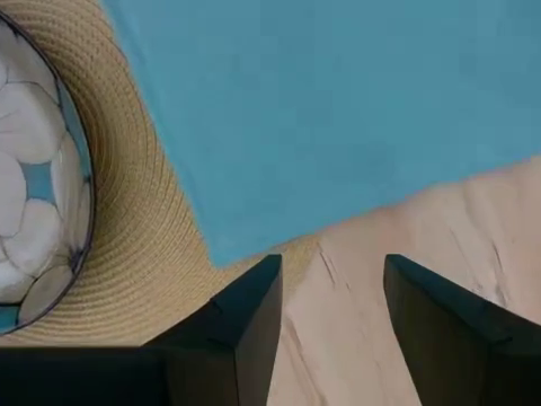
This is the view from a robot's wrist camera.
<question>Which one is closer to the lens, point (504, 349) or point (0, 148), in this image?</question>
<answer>Point (504, 349).</answer>
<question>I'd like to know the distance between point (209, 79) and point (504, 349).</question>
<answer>20.0 centimetres.</answer>
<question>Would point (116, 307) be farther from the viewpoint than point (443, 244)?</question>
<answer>Yes.</answer>
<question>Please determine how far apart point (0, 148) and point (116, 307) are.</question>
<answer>12.2 centimetres.</answer>
